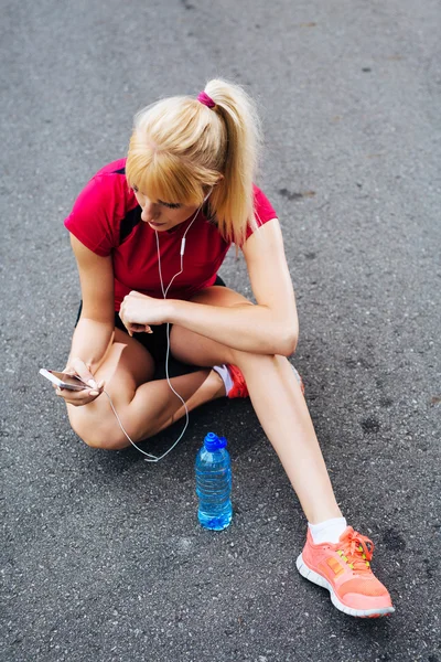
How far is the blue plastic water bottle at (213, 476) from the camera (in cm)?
267.6
